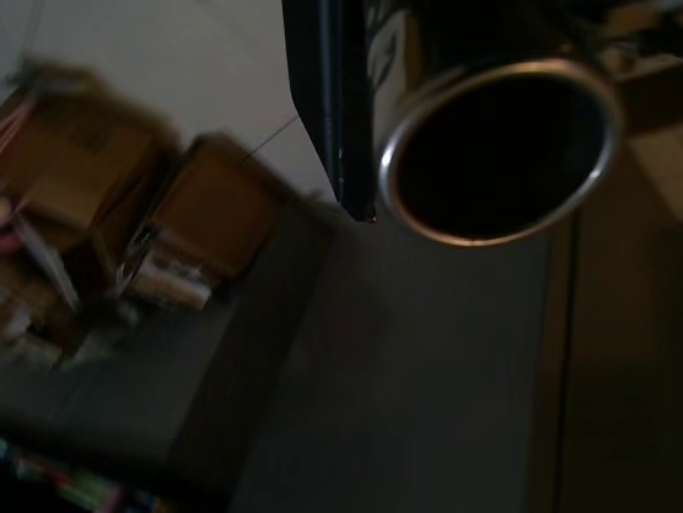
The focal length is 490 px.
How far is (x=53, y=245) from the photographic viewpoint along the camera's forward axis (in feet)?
3.21

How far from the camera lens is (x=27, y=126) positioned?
40.52 inches

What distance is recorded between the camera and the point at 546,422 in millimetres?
509

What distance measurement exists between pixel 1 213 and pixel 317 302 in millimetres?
661

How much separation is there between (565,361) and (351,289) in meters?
0.39

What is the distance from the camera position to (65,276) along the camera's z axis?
102.0cm

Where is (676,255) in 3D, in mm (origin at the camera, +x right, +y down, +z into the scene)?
(581, -2, 839)

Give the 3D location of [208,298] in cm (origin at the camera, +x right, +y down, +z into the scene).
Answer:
(-30.4, 9.5, 110.5)

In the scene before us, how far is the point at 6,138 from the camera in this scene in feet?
3.26

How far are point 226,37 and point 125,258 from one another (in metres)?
0.53

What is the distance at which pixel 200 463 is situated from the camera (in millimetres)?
907

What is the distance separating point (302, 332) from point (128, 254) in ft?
1.54

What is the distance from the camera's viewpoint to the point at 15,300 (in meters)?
1.05

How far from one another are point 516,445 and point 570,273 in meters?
0.23

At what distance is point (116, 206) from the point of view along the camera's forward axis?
1.05 m

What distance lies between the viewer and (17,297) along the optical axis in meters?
1.04

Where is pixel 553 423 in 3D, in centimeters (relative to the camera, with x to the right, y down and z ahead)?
(22.8, 18.0, 51.7)
